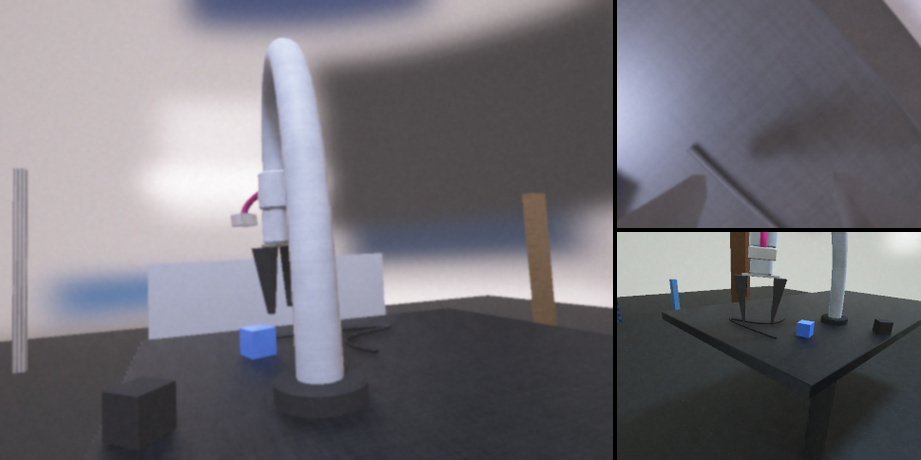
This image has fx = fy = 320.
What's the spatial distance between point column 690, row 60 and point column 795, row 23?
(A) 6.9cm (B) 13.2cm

(A)

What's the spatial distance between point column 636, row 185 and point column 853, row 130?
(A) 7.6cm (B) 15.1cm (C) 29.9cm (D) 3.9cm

(B)

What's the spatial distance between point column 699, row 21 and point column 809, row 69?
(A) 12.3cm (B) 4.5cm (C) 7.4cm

(C)

